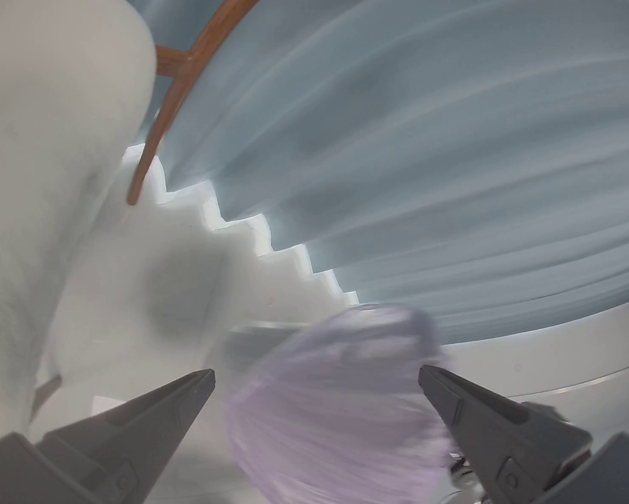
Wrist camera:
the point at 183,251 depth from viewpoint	20.2 inches.
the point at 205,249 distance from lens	22.2 inches.
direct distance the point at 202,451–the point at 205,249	21.4 inches.
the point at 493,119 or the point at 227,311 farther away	The point at 227,311.
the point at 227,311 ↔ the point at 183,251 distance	8.9 inches.
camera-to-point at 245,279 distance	27.7 inches.
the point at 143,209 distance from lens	17.7 inches.
